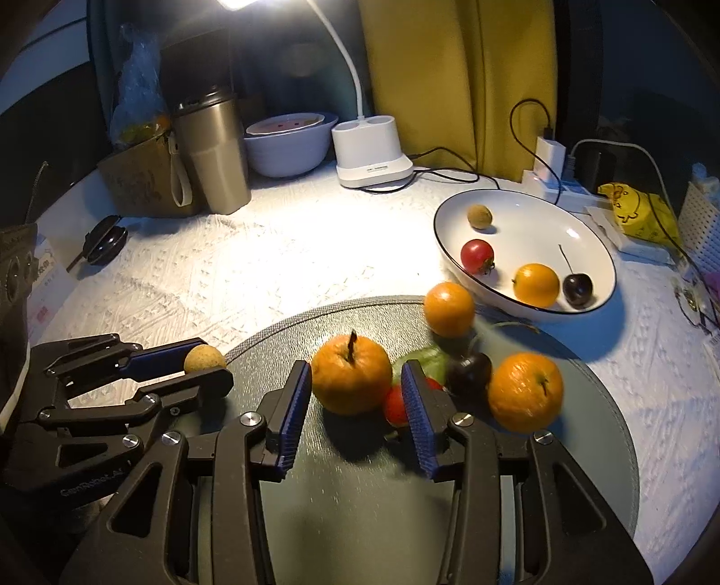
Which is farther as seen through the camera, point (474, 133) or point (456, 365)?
point (474, 133)

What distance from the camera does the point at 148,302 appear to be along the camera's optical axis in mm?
226

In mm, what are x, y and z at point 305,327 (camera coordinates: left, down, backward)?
(36, 23, -192)

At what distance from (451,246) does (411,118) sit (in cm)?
24.0

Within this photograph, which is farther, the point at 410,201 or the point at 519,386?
the point at 410,201

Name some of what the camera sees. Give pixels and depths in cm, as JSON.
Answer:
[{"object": "red tomato", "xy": [395, 405], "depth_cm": 12.4}, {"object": "dark cherry", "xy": [467, 371], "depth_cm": 13.1}, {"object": "white bowl", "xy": [531, 211], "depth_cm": 24.8}, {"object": "stemmed orange", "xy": [351, 375], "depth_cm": 12.5}]

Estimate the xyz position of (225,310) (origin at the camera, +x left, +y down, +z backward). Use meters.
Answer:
(0.108, 0.013, -0.211)

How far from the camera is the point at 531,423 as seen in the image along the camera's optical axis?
0.10 meters

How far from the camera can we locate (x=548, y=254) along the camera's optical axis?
219 millimetres

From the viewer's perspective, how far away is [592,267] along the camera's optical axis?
0.18 metres

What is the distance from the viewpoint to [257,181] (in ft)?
1.28

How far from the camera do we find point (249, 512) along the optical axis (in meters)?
0.04

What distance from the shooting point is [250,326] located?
0.20 meters

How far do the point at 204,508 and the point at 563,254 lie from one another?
13.65 inches

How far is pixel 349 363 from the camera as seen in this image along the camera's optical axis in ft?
0.42

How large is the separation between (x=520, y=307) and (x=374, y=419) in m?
0.11

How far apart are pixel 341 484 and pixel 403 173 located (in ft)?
1.11

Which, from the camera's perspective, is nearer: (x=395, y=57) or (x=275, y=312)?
(x=275, y=312)
